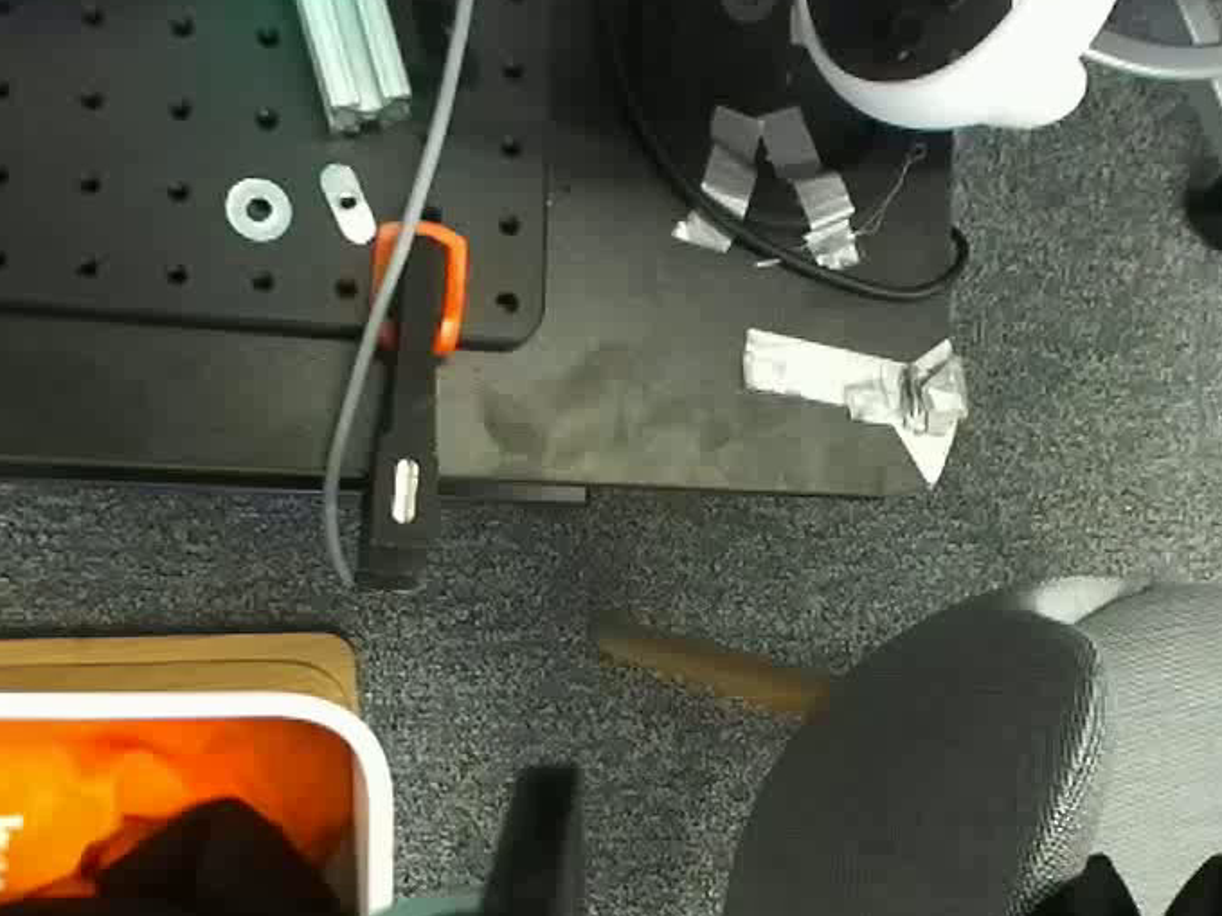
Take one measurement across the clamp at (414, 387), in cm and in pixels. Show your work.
True size ≈ 11.5 cm
Opposite edges: (393, 588), (433, 223)
Size in pixels = √((433 - 393)² + (588 - 223)²) = 367 px
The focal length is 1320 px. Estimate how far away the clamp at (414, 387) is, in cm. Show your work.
Depth = focal length · true size / size in pixels = 1320 · 11.5 / 367 = 41.4 cm
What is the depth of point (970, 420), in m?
1.343
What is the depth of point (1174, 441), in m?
1.415
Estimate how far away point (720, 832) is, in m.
1.250
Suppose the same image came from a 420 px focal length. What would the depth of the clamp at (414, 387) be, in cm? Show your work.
Depth = focal length · true size / size in pixels = 420 · 11.5 / 367 = 13.2 cm
